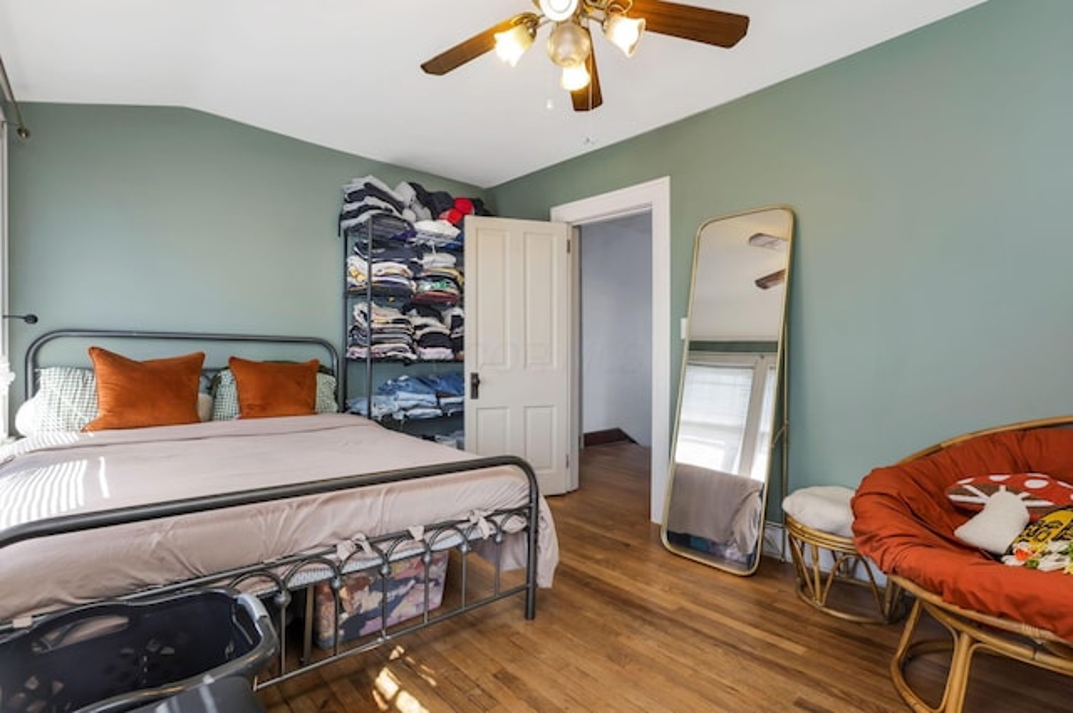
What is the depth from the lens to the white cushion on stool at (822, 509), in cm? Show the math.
Edges: (783, 511), (852, 511)
Real size parallel to the image plane ≈ 29.5 cm
Size in pixels = 852 - 783 = 69 px
Focal length ≈ 530 px
Depth = focal length × real size / size in pixels = 530 × 29.5 / 69 = 226.6 cm
